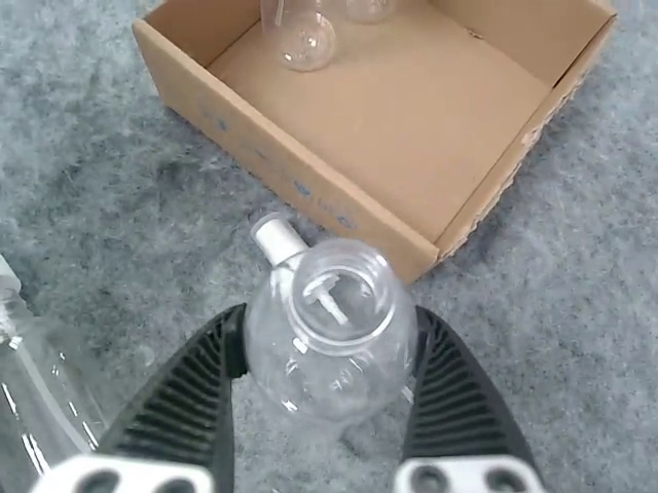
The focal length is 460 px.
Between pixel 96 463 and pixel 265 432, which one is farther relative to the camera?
pixel 265 432

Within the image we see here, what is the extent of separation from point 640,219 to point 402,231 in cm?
15.3

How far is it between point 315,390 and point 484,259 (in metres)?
0.138

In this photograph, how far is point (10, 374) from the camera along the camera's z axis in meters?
0.190

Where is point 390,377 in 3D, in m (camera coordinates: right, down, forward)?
(0.013, 0.032, 0.116)

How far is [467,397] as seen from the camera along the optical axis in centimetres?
9.5

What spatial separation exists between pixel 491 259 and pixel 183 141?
16.3 cm

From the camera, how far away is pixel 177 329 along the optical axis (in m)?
0.202

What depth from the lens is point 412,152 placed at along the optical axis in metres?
0.238

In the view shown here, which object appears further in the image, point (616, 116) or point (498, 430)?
point (616, 116)

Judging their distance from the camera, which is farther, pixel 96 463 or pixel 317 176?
pixel 317 176

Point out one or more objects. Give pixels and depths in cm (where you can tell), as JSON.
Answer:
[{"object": "clear bottle", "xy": [308, 376]}, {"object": "cardboard box", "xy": [411, 92], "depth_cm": 25.0}]

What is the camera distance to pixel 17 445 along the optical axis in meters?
0.182

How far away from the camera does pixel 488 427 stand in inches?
3.41

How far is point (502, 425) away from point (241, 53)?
22.6 cm

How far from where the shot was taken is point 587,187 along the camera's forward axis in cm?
24.4

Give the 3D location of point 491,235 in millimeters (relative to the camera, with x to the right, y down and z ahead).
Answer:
(76, -6, 230)

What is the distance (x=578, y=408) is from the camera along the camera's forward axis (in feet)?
0.684
